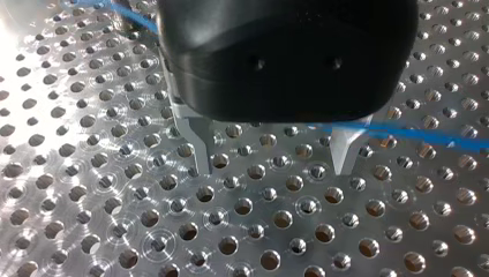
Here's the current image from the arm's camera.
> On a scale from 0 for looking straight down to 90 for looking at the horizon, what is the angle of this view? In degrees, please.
about 33°
